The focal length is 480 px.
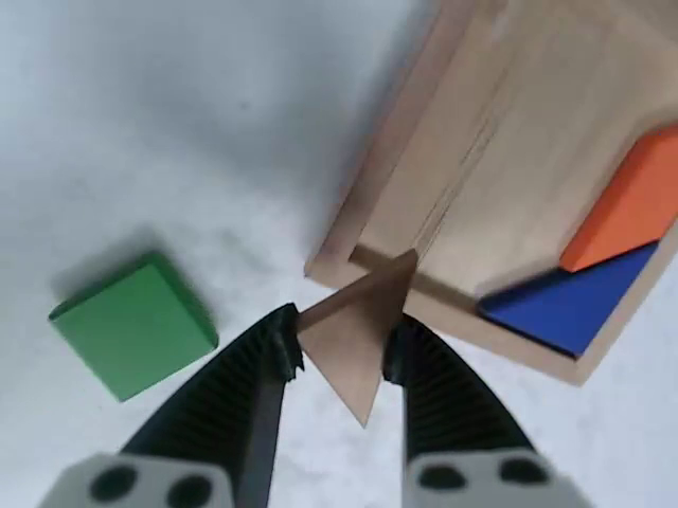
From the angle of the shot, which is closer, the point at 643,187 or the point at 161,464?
the point at 161,464

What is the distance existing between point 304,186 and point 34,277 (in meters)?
0.079

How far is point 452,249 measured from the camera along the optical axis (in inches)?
6.28

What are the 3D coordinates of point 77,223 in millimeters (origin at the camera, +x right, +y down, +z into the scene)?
(-74, -8, 130)

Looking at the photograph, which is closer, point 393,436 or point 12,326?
point 12,326

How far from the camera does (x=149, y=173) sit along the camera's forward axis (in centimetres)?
13.0

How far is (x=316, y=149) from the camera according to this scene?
0.138m

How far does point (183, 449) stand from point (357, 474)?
0.125 meters

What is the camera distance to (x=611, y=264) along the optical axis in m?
0.172

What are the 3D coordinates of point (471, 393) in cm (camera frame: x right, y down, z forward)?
(2.4, 2.8, 9.5)

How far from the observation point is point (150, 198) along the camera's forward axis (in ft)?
0.433

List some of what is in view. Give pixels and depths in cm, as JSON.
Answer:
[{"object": "tan triangle", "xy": [355, 340], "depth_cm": 11.8}, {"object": "tray", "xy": [397, 132], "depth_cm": 14.0}]

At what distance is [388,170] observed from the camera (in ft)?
0.474

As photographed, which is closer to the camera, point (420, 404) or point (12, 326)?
point (420, 404)

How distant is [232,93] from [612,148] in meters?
0.123

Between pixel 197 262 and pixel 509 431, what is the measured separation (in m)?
0.097

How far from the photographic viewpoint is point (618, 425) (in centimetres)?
21.6

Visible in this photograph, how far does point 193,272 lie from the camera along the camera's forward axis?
14.3 cm
